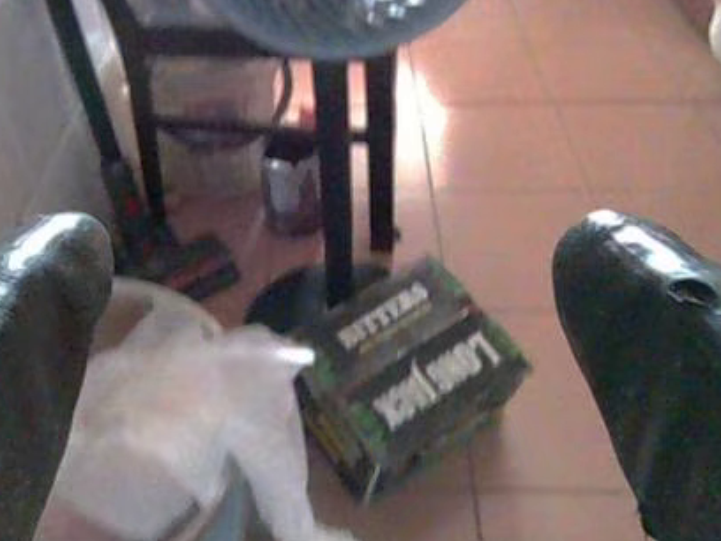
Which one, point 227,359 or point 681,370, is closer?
point 681,370

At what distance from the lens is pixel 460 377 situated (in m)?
0.84

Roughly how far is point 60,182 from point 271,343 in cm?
54.8

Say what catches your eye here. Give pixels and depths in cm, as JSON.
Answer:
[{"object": "crumpled white plastic bag", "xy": [182, 407], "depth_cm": 47.0}, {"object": "green box", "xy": [412, 373], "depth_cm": 83.1}]

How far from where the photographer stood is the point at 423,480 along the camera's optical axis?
35.59 inches

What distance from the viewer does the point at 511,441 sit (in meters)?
0.94

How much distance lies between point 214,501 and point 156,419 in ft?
0.21

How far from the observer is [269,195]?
1116 mm

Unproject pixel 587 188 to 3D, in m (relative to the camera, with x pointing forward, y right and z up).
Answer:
(1.249, 0.381, 0.141)

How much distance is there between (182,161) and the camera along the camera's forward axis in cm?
111.1

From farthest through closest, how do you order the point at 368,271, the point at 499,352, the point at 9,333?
1. the point at 368,271
2. the point at 499,352
3. the point at 9,333

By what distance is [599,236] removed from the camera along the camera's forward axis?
0.09 m

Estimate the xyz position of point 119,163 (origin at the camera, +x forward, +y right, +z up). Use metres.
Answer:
(0.966, -0.334, 0.148)

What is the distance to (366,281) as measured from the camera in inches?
41.01

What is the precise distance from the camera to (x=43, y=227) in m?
0.09

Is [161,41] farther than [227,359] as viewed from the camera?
Yes

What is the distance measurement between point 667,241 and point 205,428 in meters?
0.42

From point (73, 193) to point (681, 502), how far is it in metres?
0.97
